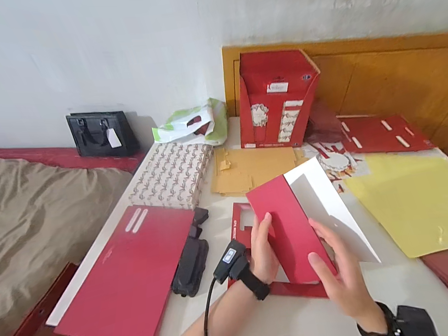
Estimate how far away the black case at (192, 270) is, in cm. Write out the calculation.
Endpoints: (201, 239), (182, 296)
Physical size ≈ 12.3 cm
Apparent size = √((201 - 182)² + (296 - 239)²) = 60 px
Focal length ≈ 200 px
Depth = focal length · physical size / apparent size = 200 · 12.3 / 60 = 41.0 cm
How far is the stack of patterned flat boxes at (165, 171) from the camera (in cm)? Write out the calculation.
Endpoints: (130, 203), (212, 147)
Physical size ≈ 30.2 cm
Apparent size = √((212 - 130)² + (203 - 147)²) = 99 px
Depth = focal length · physical size / apparent size = 200 · 30.2 / 99 = 61.0 cm
